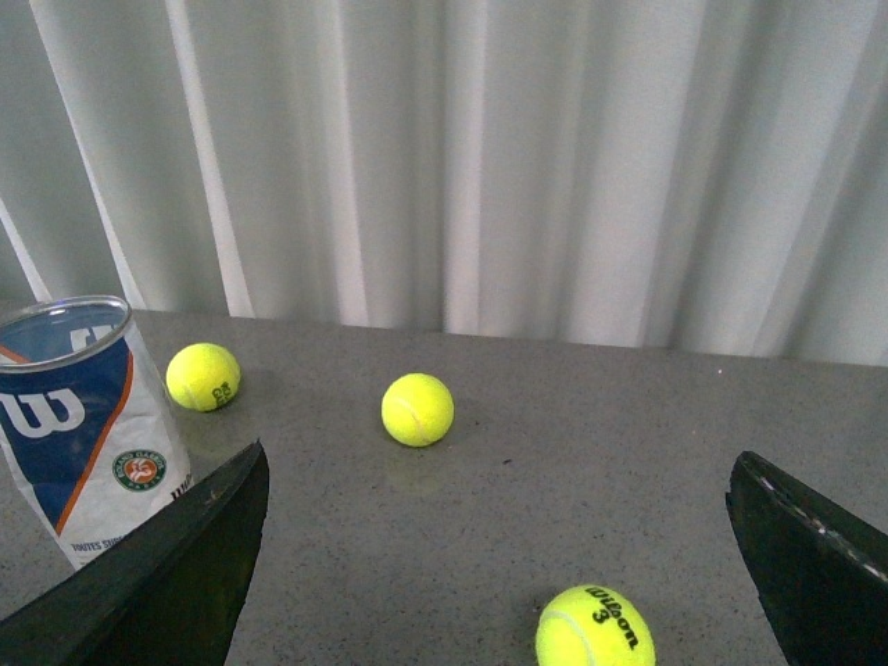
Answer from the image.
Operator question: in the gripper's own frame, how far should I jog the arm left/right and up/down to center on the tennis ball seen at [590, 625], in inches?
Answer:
Right 2.9 inches / down 8.7 inches
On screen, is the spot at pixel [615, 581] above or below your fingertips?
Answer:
Below
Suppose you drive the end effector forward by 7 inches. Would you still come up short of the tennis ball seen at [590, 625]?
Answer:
No
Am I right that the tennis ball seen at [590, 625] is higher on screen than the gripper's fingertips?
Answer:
No
